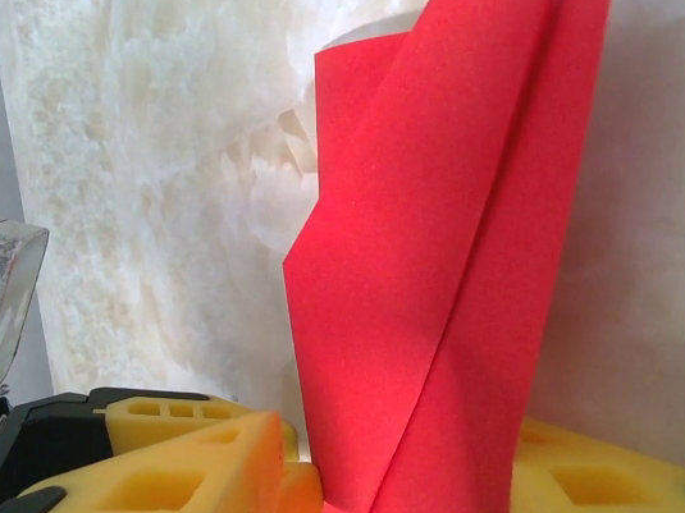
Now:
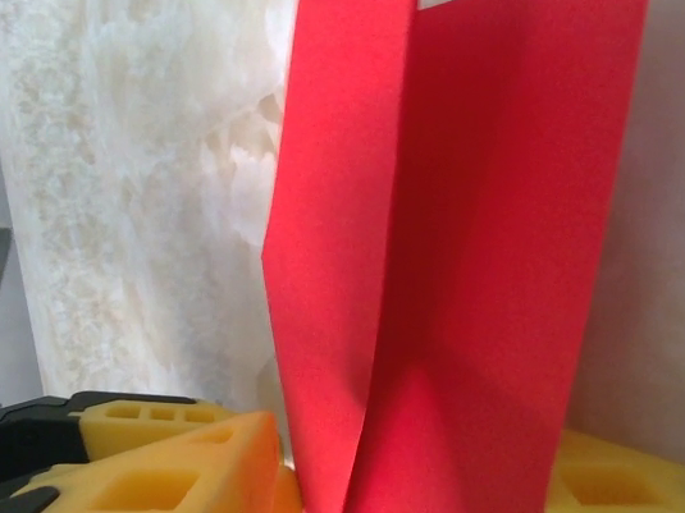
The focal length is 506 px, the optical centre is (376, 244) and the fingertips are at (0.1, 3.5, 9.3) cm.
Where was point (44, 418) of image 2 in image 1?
[68, 416]
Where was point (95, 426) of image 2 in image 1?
[119, 423]
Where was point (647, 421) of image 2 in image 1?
[629, 401]
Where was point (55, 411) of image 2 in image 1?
[78, 408]
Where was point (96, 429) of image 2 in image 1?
[120, 425]
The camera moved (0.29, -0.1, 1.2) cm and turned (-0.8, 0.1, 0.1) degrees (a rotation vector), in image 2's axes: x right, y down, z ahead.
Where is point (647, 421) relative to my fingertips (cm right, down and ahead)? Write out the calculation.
Match in image 1: (629, 401)
Lens distortion: small
Without the rotation = (629, 401) rotated by (0.8, -0.1, -0.1) degrees = (627, 393)
Shift in y = 393 - 421 = -28 px
Pixels from centre = 393 - 244 = 149 px
Depth = (focal length * move down - pixels from centre * move ahead) / shift = (506 * (-0.1) - 149 * 1.2) / (-28) = (-50.6 - 178.8) / (-28) = -229.4 / (-28) = 8.2 cm
Right of the camera = (x - centre x) * depth / focal length = (647 - 376) * 8.2 / 506 = 4.4 cm
Down from the camera = (y - centre y) * depth / focal length = (421 - 244) * 8.2 / 506 = 2.9 cm
From the fingertips = (right, down, depth) - fingertips = (4.4, 2.9, 8.2) - (0.1, 3.5, 9.3) = (4.3, -0.6, -1.1) cm
Between the fingers? maybe
